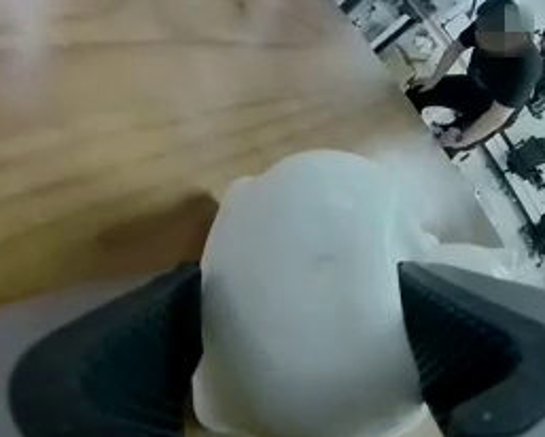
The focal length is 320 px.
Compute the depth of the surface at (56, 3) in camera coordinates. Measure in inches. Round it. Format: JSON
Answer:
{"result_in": 5}
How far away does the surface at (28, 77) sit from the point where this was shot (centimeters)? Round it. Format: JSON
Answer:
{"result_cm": 10}
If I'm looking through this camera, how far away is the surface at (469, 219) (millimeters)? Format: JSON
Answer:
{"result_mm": 378}
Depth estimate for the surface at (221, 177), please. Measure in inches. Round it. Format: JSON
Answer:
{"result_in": 6}
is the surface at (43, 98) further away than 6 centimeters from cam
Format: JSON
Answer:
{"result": true}
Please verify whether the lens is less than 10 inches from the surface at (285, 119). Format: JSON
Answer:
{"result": true}
